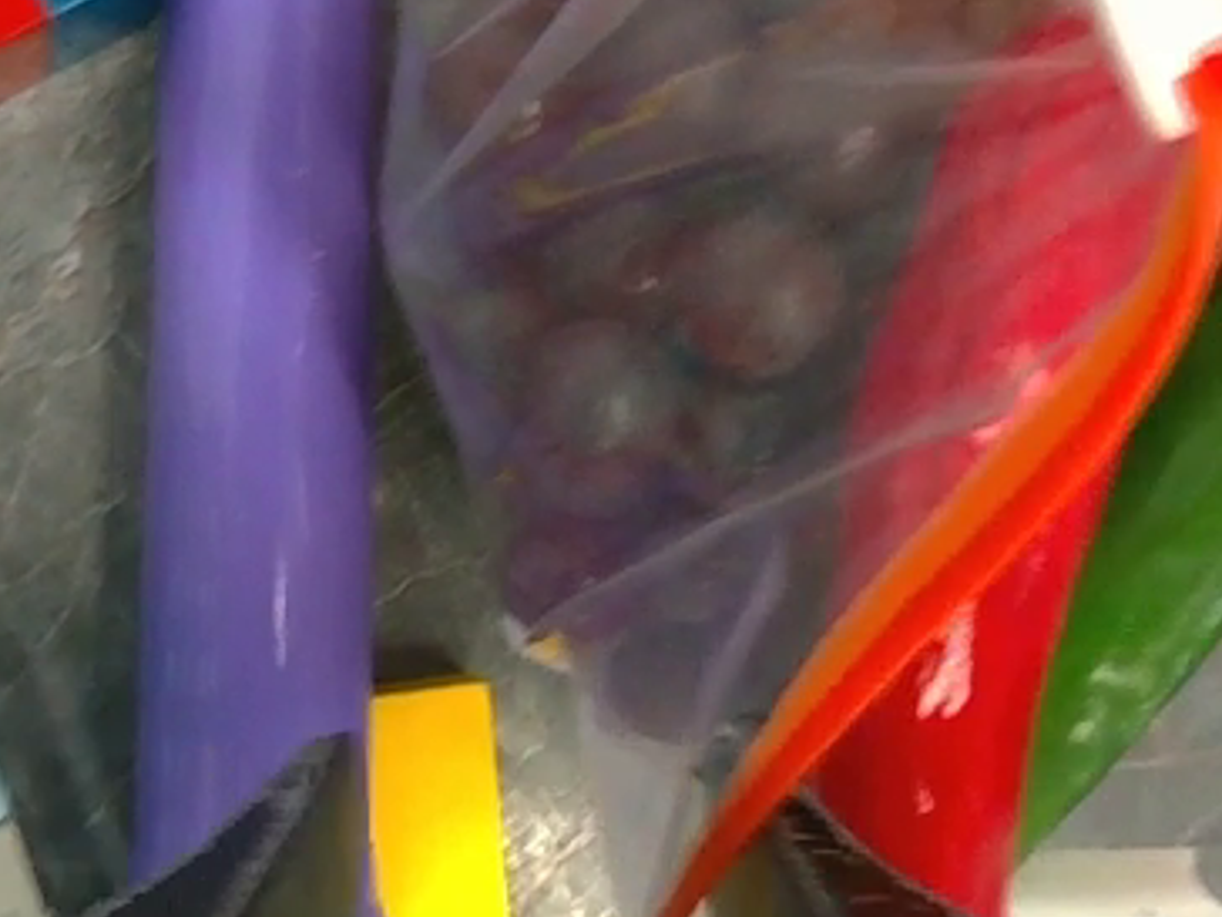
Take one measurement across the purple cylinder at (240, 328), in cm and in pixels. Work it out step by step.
Actual size: about 3.0 cm
Opposite edges: (156, 327), (367, 331)
Size in pixels = sqrt((367 - 156)^2 + (331 - 327)^2) = 211 px
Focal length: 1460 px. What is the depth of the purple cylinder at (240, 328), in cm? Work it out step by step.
Distance from the camera = focal length * actual size / size in pixels = 1460 * 3.0 / 211 = 20.8 cm
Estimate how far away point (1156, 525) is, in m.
0.18
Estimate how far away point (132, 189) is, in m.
0.23
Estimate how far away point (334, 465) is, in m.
0.21
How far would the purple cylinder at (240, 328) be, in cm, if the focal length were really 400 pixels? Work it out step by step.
Distance from the camera = focal length * actual size / size in pixels = 400 * 3.0 / 211 = 5.7 cm
